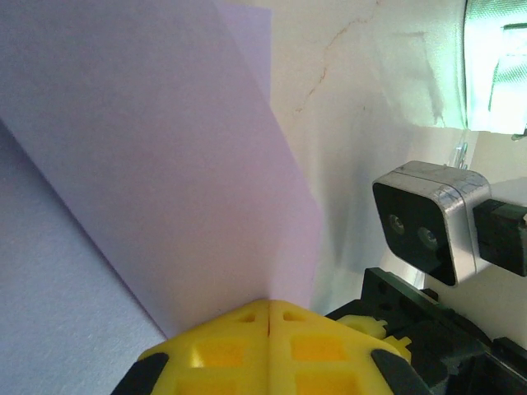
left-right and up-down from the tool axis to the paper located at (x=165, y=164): 2.4 cm to the left, 4.7 cm up
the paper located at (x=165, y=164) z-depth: 7.4 cm
